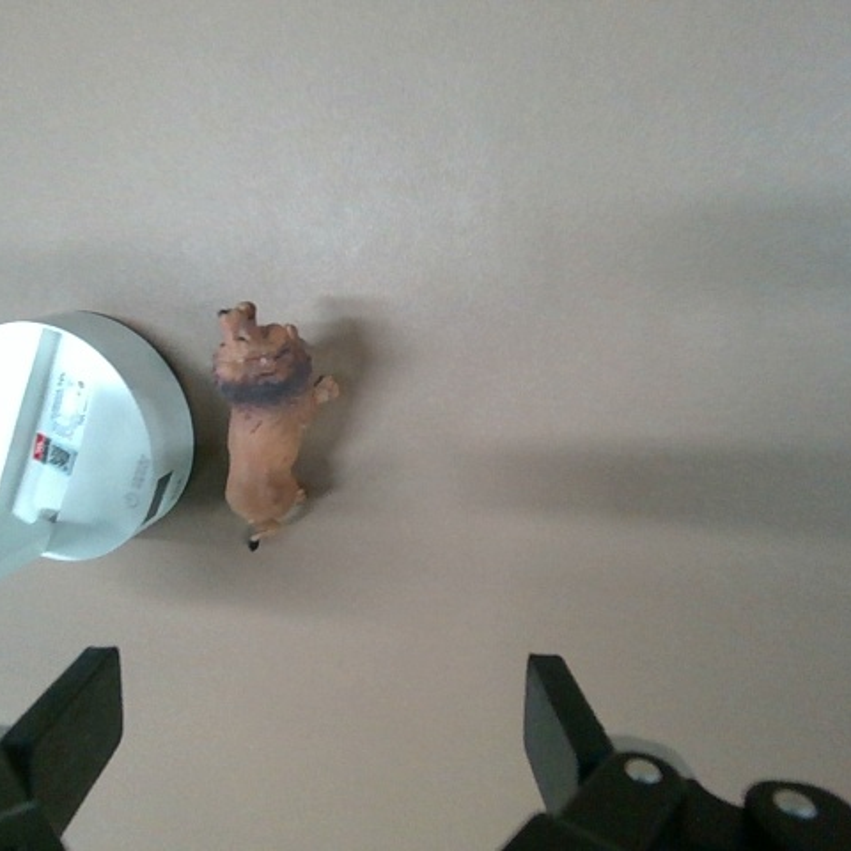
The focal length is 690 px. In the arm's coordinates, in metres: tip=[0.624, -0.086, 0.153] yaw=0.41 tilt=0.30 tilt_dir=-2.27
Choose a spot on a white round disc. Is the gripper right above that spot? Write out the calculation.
White round disc: pixel (59, 435)
Where the gripper would land: (437, 495)
Offset right in the image: about -0.178 m
Offset up in the image: about 0.026 m
Image right, in the arm's axes = (cos(yaw), sin(yaw)) = (cos(0.41), sin(0.41)) = (0.917, 0.399)
Image up, in the arm's axes = (-sin(yaw), cos(yaw)) = (-0.399, 0.917)
Move = offset right * image right + offset up * image up = -0.178 * (0.917, 0.399) + 0.026 * (-0.399, 0.917) = (-0.174, -0.047) m
Target = tip + move = (0.624, -0.086) + (-0.174, -0.047) = (0.450, -0.133) m
Length of the move = sqrt((-0.174)^2 + (-0.047)^2) = 0.180 m
Lined up (within 0.02 m)? 0.180 >= 0.02, so no
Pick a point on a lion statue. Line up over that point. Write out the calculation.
Lion statue: pixel (265, 428)
Where the gripper would land: (437, 495)
Offset right in the image: about -0.056 m
Offset up in the image: about 0.042 m
Image right, in the arm's axes = (cos(yaw), sin(yaw)) = (cos(0.41), sin(0.41)) = (0.917, 0.399)
Image up, in the arm's axes = (-sin(yaw), cos(yaw)) = (-0.399, 0.917)
Move = offset right * image right + offset up * image up = -0.056 * (0.917, 0.399) + 0.042 * (-0.399, 0.917) = (-0.068, 0.016) m
Target = tip + move = (0.624, -0.086) + (-0.068, 0.016) = (0.556, -0.070) m
Length of the move = sqrt((-0.068)^2 + 0.016^2) = 0.070 m
Lined up before moving (within 0.02 m)? 0.070 >= 0.02, so no
